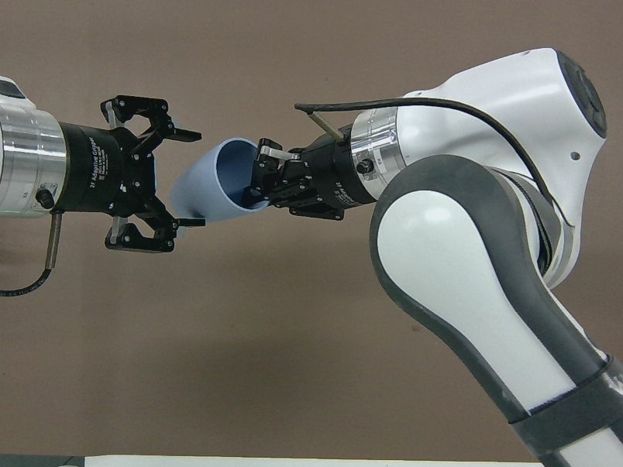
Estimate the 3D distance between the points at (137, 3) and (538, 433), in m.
0.870
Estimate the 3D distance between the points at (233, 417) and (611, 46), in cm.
86.3
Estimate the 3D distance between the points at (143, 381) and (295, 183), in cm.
50.3
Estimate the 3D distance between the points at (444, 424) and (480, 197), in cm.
63.5
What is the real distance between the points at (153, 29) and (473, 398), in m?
0.793
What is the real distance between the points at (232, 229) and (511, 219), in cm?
61.2
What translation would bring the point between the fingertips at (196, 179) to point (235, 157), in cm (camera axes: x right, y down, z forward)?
4.0, -2.5, 1.2
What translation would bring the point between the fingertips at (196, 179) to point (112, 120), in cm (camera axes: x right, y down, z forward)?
-5.9, -5.0, -7.8
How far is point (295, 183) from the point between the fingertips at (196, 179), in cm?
12.3
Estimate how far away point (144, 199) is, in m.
0.494
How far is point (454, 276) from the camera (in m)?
0.294
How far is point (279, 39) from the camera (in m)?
0.880
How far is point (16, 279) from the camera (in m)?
0.839
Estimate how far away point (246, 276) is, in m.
0.847
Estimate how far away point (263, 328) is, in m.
0.840
